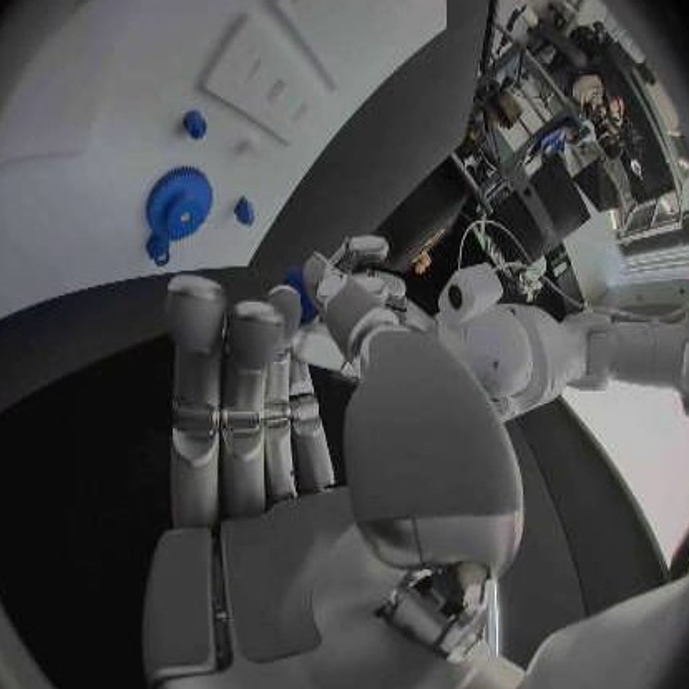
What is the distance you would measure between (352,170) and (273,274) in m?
0.218

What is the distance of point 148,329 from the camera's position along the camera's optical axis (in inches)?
9.54

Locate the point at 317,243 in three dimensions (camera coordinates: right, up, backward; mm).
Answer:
(-55, 172, -458)

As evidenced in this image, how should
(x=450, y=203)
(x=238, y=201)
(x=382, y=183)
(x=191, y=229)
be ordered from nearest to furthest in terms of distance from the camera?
1. (x=191, y=229)
2. (x=238, y=201)
3. (x=382, y=183)
4. (x=450, y=203)

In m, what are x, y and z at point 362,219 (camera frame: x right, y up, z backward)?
(0.046, 0.243, -0.519)

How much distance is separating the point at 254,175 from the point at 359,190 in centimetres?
24.1

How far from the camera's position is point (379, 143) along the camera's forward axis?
30.0 cm

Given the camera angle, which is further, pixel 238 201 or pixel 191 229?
pixel 238 201

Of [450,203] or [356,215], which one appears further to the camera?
[450,203]

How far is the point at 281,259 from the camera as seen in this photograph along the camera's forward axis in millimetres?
406

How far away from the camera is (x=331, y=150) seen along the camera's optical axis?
25.1 centimetres

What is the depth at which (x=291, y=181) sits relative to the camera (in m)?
0.250

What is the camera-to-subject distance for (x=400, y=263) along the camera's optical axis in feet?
4.373

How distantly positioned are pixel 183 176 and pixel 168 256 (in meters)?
0.065

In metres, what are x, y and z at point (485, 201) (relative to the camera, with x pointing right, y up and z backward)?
(0.676, 0.554, -0.883)

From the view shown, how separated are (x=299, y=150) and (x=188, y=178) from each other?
12.8cm

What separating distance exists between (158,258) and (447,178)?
131.4 cm

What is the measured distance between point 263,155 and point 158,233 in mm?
116

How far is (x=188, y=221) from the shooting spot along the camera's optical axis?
15.8cm

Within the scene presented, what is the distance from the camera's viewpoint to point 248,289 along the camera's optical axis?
39.6 centimetres

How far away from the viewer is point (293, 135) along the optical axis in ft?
0.604

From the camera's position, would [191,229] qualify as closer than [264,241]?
Yes

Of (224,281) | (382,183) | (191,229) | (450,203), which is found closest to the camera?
(191,229)
